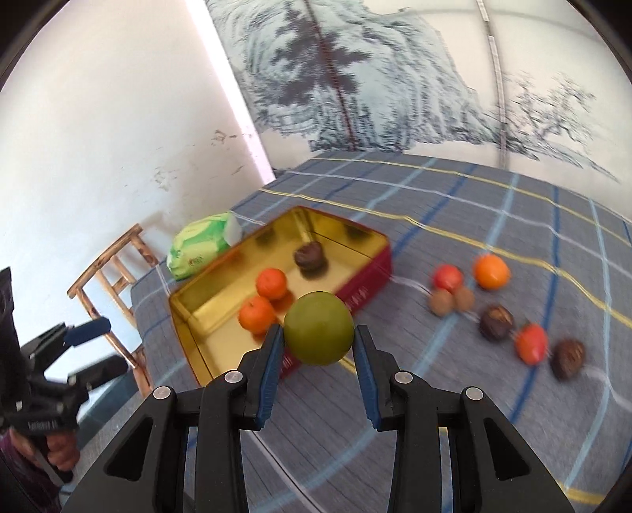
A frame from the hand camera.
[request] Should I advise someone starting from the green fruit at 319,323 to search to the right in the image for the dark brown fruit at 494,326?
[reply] yes
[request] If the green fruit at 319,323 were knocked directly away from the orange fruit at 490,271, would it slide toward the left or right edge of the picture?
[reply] left
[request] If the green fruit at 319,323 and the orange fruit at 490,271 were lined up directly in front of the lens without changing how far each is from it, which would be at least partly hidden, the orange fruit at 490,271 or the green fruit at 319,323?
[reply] the orange fruit
